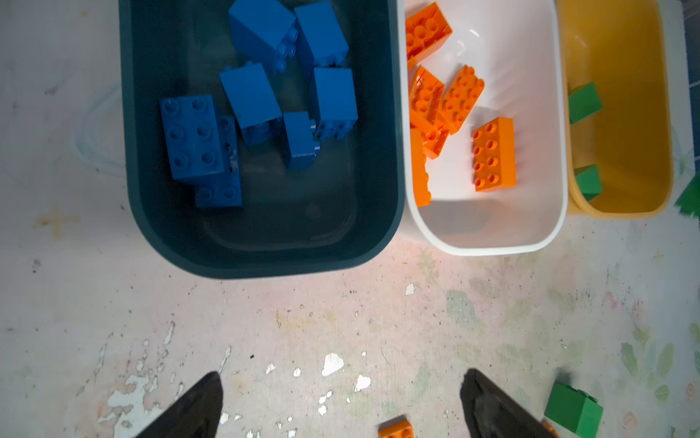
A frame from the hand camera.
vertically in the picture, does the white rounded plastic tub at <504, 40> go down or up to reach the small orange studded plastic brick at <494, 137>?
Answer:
down
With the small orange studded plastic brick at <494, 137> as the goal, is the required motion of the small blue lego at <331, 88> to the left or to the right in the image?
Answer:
right
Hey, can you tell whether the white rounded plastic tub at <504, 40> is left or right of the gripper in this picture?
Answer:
right
